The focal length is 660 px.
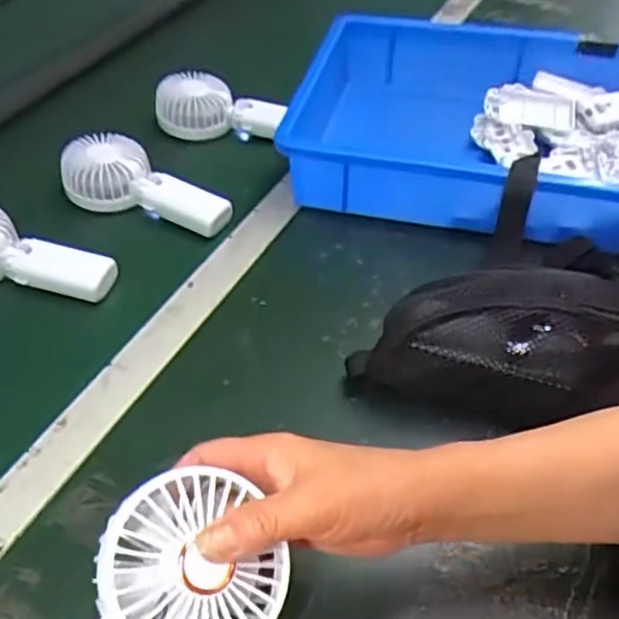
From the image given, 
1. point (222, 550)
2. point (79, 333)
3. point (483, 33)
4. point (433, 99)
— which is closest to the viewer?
point (222, 550)

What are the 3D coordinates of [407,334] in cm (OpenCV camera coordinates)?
(6.9, 1.8, 46.3)

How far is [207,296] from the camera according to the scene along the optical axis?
58.6cm

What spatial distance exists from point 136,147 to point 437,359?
0.436 meters

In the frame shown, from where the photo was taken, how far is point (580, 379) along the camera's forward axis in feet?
1.459

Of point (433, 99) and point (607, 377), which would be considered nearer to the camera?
point (607, 377)

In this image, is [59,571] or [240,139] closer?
[59,571]

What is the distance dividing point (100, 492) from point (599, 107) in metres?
0.615

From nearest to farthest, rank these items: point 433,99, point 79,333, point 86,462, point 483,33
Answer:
point 86,462
point 79,333
point 483,33
point 433,99

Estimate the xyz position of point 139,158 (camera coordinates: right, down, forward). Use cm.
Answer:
(-17.9, -15.8, 71.9)

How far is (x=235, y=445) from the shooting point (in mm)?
340

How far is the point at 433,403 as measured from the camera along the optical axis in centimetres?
48.4

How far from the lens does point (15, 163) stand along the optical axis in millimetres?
1047

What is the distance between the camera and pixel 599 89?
0.734 meters

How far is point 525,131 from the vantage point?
717mm

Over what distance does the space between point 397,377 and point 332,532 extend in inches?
7.52

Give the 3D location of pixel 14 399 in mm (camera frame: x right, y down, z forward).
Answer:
(-316, 97, 709)

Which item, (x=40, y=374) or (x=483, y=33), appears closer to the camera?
(x=40, y=374)

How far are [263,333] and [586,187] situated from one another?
293 millimetres

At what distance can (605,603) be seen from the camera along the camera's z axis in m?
0.394

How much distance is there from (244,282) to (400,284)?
13.8 cm

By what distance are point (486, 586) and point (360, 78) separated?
0.678 meters

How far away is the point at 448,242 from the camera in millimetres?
641
